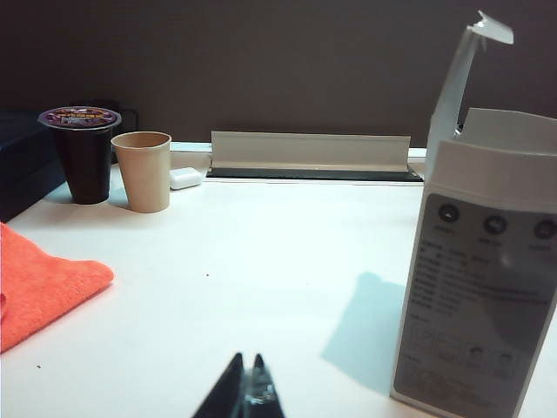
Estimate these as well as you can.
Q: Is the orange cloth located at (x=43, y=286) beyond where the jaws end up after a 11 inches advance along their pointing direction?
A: No.
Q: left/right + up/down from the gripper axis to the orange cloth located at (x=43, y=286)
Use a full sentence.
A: It's 8.3 inches left and 6.1 inches down in the gripper's frame.
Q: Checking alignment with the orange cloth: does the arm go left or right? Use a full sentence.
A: With the gripper as reference, the orange cloth sits to the left.
